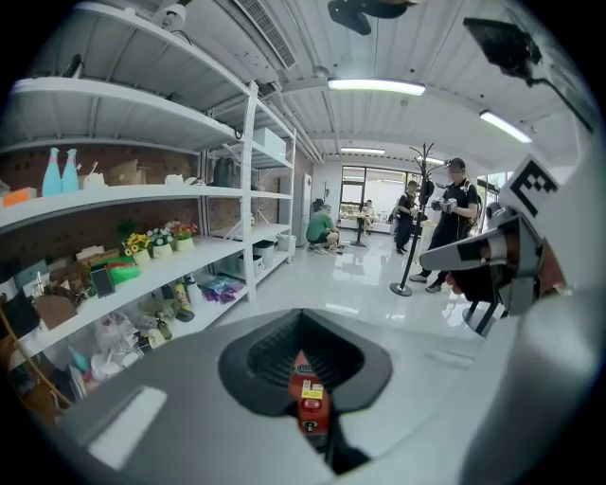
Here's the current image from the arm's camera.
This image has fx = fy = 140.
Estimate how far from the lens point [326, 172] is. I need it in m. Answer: roughly 5.162 m
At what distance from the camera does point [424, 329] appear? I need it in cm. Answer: roughly 91.4 cm
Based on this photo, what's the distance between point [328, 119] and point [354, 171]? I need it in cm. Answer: roughly 287.2 cm
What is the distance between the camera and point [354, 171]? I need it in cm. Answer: roughly 504.6 cm
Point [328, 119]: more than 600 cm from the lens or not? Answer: no
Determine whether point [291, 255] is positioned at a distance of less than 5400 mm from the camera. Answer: yes
